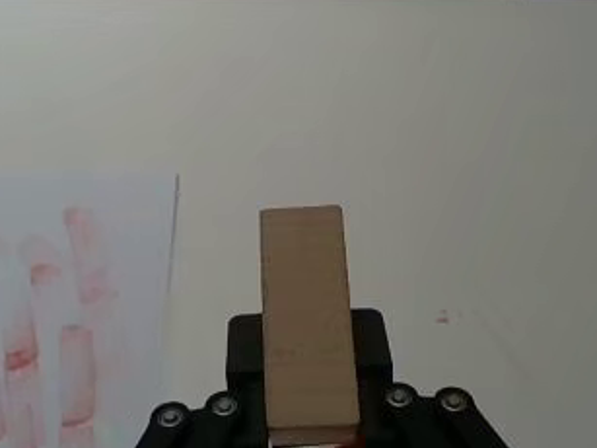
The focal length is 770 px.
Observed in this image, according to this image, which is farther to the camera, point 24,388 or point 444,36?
point 444,36

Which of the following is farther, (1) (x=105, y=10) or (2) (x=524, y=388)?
(1) (x=105, y=10)

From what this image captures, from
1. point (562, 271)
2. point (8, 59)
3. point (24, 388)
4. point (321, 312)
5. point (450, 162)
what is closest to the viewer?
point (321, 312)

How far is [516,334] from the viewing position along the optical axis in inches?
12.49

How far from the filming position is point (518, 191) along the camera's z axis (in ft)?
1.169

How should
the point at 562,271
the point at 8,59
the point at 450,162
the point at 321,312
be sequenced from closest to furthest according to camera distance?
the point at 321,312
the point at 562,271
the point at 450,162
the point at 8,59

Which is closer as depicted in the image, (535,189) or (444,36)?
(535,189)

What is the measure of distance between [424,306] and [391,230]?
3.9cm

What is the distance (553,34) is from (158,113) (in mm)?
219

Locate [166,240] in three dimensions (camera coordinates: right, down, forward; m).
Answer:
(-0.059, 0.007, 0.342)

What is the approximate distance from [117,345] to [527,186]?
0.645ft

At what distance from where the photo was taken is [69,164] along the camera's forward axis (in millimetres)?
367

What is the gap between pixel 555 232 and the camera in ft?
1.129

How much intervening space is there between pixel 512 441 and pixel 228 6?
27.8 centimetres

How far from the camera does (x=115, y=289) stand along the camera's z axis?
1.077 feet

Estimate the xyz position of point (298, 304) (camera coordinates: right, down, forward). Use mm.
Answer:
(0, 17, 169)

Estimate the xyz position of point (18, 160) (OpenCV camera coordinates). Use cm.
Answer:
(-13.6, -3.1, 36.9)

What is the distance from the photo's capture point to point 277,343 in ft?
0.548

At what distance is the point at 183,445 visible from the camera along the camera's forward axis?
0.148 m

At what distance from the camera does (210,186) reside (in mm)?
360

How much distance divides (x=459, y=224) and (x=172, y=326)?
0.133 meters

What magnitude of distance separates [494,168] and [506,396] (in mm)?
111

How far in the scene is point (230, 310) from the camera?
323 millimetres
